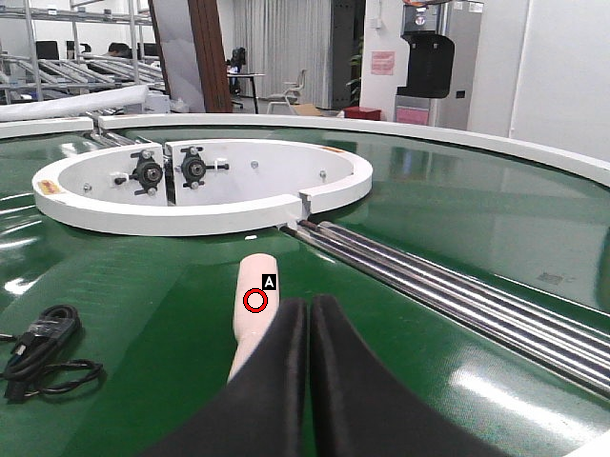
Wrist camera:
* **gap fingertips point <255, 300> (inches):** 11.0
